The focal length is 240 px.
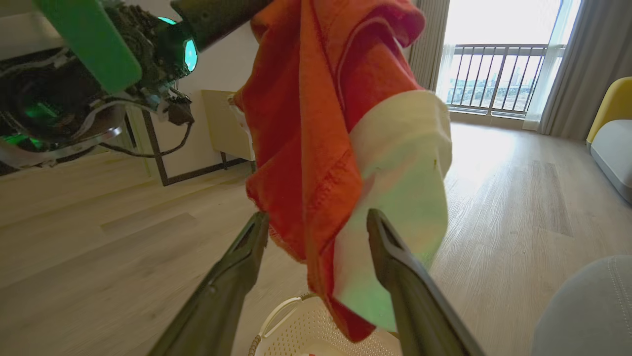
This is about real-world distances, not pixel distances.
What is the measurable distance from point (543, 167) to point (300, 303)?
2023mm

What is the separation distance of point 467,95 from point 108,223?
11.986ft

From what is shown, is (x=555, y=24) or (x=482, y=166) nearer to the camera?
(x=482, y=166)

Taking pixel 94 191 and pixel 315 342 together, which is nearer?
pixel 315 342

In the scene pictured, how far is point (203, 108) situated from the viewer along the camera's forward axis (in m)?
1.47

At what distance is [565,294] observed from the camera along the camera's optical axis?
1.407 ft

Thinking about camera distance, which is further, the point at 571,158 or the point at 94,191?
the point at 571,158

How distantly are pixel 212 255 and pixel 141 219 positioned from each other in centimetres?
45.5

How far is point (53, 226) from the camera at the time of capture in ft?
3.31

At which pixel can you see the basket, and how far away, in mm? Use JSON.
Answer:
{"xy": [296, 331], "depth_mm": 545}

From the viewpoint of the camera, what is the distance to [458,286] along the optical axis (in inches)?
29.43

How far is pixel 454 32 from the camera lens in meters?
2.87

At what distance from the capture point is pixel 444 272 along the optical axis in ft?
2.62

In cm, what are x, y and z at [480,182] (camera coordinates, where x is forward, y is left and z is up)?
(143.8, -97.2, -3.4)

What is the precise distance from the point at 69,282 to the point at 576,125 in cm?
389.6

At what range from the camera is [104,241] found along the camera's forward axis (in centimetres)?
93.0

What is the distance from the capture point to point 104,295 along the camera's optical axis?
69.7 cm

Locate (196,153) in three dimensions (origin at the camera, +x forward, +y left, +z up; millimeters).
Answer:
(1519, 739, 149)
